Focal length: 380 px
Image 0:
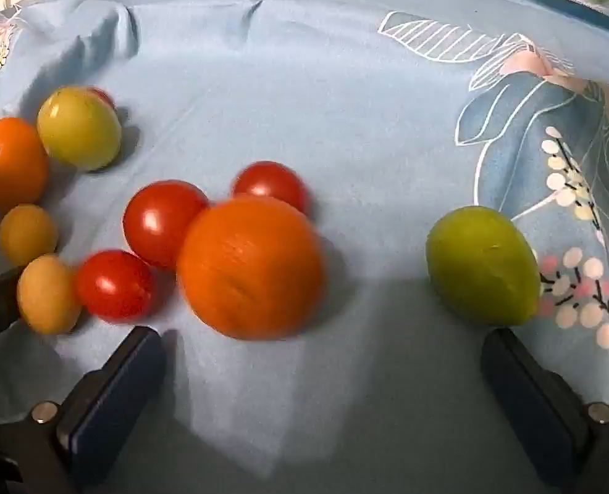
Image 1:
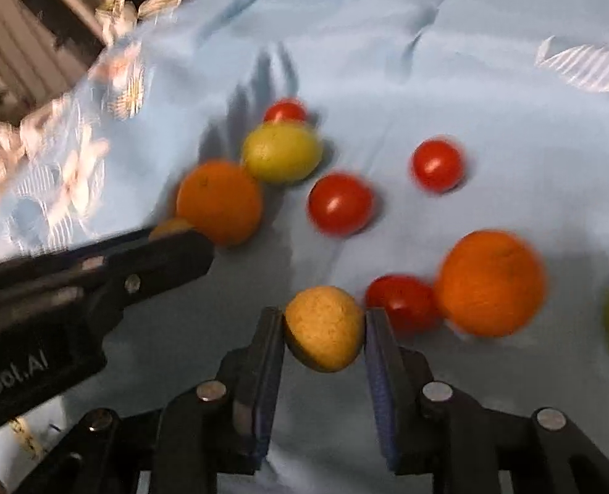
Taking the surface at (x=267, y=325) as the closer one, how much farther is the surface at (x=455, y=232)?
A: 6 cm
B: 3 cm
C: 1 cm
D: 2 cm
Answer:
A: 6 cm
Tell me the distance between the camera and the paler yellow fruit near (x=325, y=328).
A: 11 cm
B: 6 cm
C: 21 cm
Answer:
A: 11 cm
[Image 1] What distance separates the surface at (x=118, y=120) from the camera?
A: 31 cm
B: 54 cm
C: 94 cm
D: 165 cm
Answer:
A: 31 cm
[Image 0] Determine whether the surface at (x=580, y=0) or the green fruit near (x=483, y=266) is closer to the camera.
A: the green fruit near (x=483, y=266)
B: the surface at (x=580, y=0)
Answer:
A: the green fruit near (x=483, y=266)
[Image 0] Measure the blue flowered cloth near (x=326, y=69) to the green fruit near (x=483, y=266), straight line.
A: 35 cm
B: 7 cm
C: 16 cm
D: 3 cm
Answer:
C: 16 cm
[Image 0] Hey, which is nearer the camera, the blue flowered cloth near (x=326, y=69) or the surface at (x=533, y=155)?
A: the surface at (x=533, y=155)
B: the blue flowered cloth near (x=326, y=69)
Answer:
A: the surface at (x=533, y=155)
